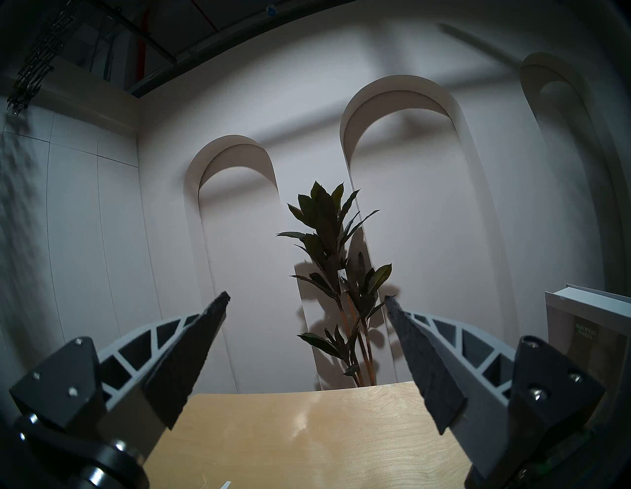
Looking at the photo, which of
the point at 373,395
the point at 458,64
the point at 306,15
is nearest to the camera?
the point at 373,395

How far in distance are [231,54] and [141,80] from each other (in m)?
1.05

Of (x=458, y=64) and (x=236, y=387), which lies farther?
(x=236, y=387)

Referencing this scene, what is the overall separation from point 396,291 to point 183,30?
4.43m

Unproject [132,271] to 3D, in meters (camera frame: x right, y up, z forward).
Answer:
(-1.341, -0.220, 1.681)

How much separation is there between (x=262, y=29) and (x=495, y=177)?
211.4cm

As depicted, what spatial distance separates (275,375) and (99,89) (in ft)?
8.99

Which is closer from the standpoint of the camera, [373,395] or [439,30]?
[373,395]

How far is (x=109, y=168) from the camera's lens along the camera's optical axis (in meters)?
1.63

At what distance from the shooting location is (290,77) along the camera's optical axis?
5.364 ft

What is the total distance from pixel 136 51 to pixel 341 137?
3.30m

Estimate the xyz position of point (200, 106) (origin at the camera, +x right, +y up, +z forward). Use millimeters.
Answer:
(-893, 1116, 1824)

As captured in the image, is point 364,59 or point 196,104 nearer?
point 364,59

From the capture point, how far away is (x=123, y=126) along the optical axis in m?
1.80

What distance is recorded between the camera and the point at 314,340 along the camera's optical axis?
4.242ft

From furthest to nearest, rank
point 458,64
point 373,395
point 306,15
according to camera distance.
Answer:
point 306,15 > point 458,64 > point 373,395

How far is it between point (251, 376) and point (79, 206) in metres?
1.78

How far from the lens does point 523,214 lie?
124.0 centimetres

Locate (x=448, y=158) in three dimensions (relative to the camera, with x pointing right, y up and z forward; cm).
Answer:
(94.7, 57.1, 152.9)

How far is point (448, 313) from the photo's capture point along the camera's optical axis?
1518 millimetres

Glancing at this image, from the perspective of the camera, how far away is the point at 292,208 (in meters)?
1.30

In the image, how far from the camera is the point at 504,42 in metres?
1.23

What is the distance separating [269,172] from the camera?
1851 mm
